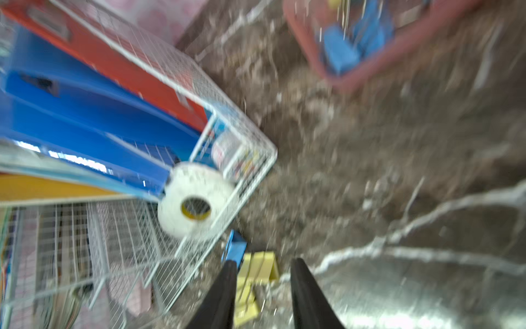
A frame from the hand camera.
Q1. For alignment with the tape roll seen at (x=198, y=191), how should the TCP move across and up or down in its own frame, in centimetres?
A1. 8.5cm left; 4.9cm down.

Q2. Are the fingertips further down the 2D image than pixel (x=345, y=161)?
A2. Yes.

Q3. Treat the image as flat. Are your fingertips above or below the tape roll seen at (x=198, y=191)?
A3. Below.

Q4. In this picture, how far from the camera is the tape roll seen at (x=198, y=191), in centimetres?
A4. 24.3cm.

